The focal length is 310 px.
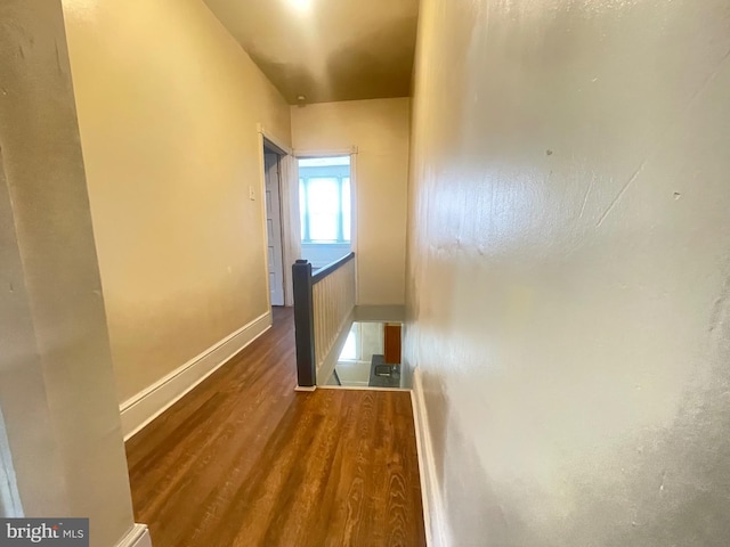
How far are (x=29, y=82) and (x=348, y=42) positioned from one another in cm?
273

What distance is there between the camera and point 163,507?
1.24 meters

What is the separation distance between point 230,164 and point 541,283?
9.41ft

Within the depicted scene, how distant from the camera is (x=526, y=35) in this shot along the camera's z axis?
0.42 metres

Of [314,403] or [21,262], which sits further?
[314,403]

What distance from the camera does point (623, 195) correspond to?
0.25 m

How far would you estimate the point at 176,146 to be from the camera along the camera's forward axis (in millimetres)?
2031

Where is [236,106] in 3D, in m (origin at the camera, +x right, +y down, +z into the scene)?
(-1.14, -1.48, 2.76)

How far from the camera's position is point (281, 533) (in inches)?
44.3

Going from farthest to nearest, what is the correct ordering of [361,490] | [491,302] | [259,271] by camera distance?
[259,271], [361,490], [491,302]

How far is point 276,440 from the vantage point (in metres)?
1.62

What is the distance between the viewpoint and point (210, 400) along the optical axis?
2002 millimetres

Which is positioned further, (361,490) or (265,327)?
(265,327)

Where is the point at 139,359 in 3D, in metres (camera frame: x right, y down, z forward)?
(-1.26, 0.48, 1.74)

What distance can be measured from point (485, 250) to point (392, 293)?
12.5ft

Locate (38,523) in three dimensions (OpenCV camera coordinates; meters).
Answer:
(-0.75, 0.57, 0.71)

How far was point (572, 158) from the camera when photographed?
32 centimetres

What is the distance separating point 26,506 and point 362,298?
12.4 ft

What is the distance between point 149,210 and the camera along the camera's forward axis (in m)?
1.81

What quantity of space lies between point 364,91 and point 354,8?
1.43 meters

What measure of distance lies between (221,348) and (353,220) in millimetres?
2374

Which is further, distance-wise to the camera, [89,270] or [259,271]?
[259,271]

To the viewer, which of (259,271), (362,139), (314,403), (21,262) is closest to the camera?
(21,262)
